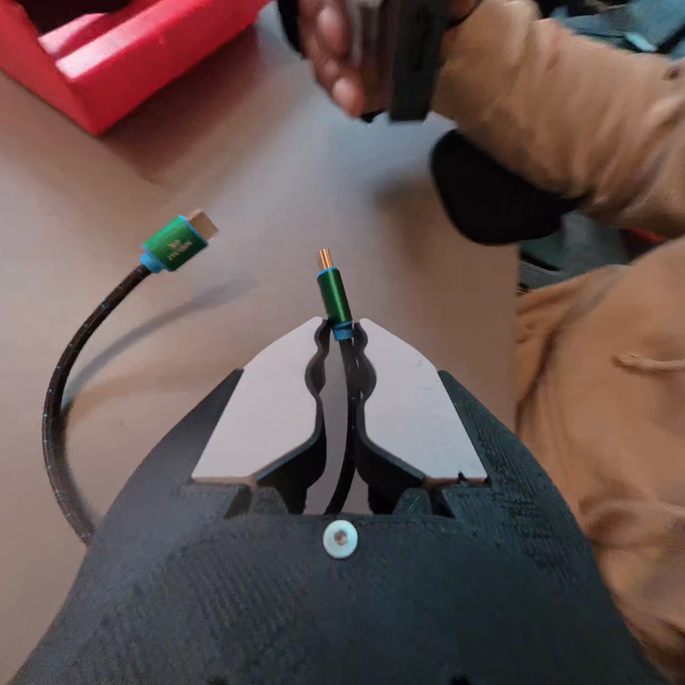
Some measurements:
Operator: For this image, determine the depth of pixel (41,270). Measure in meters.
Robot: 0.176 meters
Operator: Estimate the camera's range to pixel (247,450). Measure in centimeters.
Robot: 6.9 centimeters
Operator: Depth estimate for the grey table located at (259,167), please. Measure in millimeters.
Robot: 234 millimeters
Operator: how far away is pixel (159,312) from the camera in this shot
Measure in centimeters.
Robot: 19.2 centimeters
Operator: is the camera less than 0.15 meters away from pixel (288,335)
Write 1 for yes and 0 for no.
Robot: 1
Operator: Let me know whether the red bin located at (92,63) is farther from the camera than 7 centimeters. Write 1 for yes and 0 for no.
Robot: 1
